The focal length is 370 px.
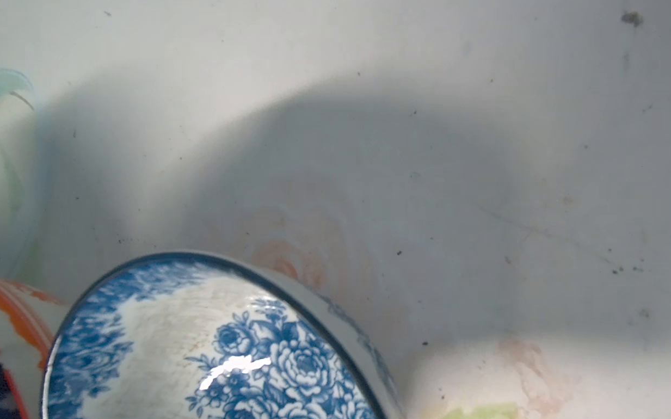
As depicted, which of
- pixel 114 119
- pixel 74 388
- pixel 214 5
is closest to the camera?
pixel 74 388

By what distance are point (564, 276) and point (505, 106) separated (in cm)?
5.4

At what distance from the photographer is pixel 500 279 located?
0.114 m

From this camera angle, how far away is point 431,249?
125 millimetres

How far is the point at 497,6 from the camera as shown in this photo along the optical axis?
0.117 m

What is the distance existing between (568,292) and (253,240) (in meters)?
0.121

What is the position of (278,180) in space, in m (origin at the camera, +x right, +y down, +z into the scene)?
(-0.021, -0.010, 0.154)

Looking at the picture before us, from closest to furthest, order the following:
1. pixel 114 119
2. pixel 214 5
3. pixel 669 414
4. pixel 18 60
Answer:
1. pixel 669 414
2. pixel 214 5
3. pixel 114 119
4. pixel 18 60

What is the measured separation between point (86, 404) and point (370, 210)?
107 millimetres

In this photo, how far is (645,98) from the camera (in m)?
0.097

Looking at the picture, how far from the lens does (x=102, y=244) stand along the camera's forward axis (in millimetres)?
201

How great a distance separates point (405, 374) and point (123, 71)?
17.6cm

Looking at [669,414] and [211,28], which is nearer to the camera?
[669,414]

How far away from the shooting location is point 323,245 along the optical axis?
0.145 m

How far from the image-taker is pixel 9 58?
228mm

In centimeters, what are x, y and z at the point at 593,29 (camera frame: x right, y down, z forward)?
(7.7, -5.0, 10.4)

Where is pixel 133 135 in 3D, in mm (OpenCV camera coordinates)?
(-89, -29, 190)

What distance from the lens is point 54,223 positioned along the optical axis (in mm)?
217

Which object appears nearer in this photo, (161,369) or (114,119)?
(161,369)

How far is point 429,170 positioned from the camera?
4.97 inches

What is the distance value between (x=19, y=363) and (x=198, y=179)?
83mm

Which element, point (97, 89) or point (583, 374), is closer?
point (583, 374)
